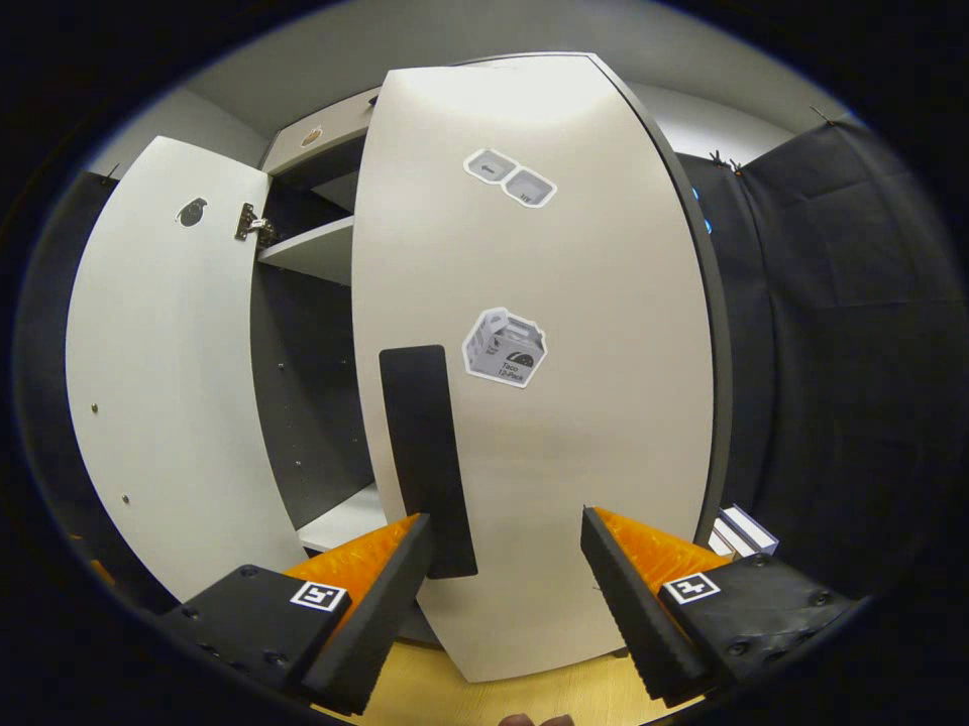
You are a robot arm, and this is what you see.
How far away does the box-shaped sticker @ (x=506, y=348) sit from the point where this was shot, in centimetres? Approx. 21.0cm
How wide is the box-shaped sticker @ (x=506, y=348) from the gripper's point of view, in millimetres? Approx. 51mm
